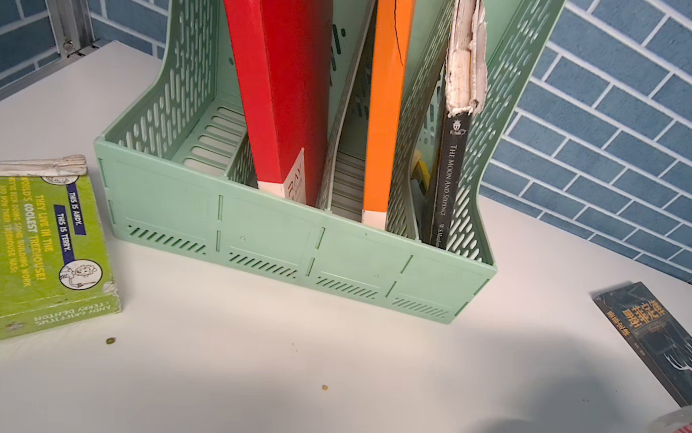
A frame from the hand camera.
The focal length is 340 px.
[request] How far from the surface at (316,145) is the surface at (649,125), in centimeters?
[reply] Approximately 50.5cm.
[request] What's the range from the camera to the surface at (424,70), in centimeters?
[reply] 39.7cm or so.
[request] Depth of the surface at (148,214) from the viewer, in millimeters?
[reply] 287mm, roughly.
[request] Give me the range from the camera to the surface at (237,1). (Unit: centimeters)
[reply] Somewhere near 20.1cm.
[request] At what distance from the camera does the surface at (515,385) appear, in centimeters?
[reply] 31.7cm, roughly.
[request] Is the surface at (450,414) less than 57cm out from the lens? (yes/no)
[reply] Yes.
